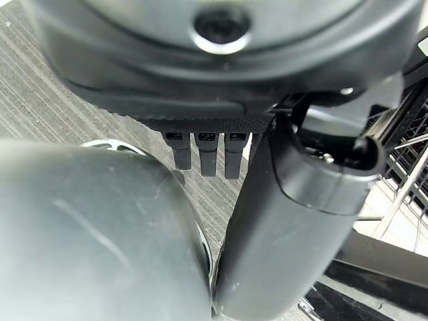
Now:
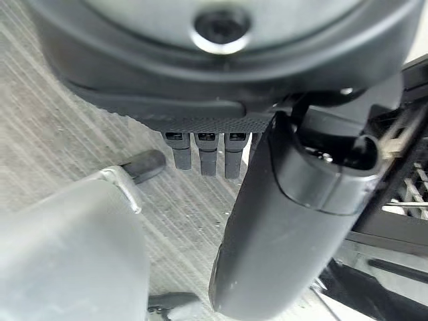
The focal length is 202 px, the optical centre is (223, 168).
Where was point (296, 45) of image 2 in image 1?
on the gripper
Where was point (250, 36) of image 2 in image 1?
on the gripper
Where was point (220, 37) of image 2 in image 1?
on the gripper
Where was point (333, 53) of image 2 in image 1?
on the gripper
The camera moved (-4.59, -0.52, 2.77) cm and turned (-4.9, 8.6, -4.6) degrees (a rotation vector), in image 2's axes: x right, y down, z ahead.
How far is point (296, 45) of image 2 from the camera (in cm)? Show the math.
Same point in image 1: it moves with the camera, so can't triangulate
Depth ≈ 4.6 cm
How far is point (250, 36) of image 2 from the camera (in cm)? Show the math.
Same point in image 1: it moves with the camera, so can't triangulate
Depth ≈ 4.5 cm
